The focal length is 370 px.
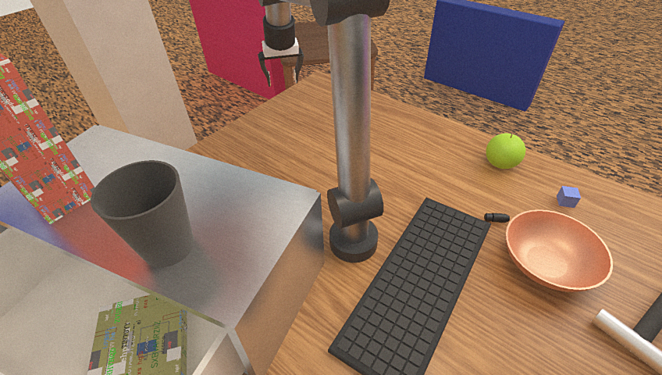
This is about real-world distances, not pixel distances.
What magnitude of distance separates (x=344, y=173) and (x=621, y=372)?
474mm

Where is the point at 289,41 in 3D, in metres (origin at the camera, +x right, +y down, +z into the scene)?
(-0.088, -0.307, 0.775)

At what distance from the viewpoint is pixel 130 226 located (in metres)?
0.37

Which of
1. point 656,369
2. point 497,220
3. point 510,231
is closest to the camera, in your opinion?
point 656,369

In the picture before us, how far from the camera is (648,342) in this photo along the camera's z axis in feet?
1.69

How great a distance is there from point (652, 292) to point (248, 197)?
0.66 meters

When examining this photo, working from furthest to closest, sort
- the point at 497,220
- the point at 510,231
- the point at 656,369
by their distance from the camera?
the point at 497,220
the point at 510,231
the point at 656,369

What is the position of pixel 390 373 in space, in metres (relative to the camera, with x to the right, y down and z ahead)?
(0.081, 0.253, 0.504)

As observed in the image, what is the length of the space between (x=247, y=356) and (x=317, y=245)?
19.5cm

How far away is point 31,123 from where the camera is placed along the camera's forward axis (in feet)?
1.42

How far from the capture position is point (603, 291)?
0.60m

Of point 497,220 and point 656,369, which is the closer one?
point 656,369

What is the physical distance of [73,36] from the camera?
1.36 m

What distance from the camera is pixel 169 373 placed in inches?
19.00

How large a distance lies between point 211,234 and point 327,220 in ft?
0.93

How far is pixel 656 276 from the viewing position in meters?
0.62

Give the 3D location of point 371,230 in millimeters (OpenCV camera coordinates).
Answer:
(71, 77, 656)

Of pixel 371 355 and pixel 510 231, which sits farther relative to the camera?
pixel 510 231

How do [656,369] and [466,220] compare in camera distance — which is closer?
[656,369]

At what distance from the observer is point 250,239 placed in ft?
1.55

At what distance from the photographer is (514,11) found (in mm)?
1894

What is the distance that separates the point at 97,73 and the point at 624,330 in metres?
1.72

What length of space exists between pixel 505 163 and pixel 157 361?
28.37 inches
